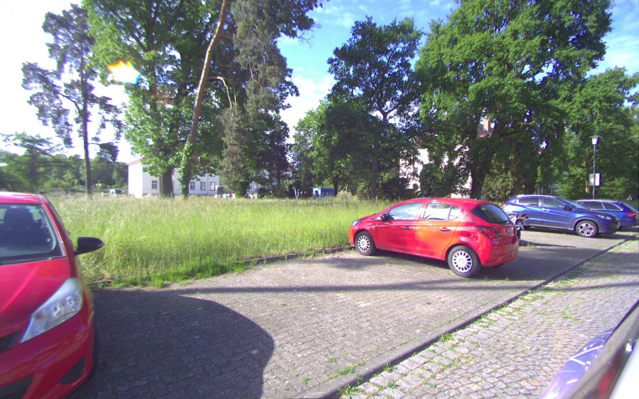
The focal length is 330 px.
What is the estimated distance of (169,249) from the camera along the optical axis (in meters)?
6.53

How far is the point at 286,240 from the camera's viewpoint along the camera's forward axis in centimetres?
843

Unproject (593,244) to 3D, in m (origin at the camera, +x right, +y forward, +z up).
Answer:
(8.93, 10.60, -1.52)

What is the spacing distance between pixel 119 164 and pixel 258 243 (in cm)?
3674

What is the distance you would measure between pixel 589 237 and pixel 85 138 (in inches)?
1725

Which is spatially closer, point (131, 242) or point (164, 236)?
point (131, 242)

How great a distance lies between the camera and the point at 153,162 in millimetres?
25270

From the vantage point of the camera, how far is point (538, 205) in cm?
1424

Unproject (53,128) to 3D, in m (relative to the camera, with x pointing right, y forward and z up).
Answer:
(-29.17, 36.74, 7.16)

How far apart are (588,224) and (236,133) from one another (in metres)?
18.9

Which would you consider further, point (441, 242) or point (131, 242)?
point (441, 242)

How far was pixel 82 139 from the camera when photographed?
119 feet

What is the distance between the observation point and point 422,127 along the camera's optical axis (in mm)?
29332

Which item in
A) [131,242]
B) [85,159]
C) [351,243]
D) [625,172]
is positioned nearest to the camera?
[131,242]

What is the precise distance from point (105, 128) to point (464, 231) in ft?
145

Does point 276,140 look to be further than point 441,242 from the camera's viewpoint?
Yes

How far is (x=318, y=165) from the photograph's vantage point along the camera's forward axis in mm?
61886

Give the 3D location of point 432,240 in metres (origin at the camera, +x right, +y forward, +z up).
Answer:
(2.44, 6.85, -0.89)

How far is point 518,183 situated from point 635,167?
32.8 m

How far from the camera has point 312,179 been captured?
54.0 meters

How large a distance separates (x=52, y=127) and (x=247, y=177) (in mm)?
25503

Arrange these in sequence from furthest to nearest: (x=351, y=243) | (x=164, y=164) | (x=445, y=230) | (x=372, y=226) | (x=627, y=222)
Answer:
(x=164, y=164) > (x=627, y=222) > (x=351, y=243) > (x=372, y=226) > (x=445, y=230)

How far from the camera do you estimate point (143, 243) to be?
641 centimetres
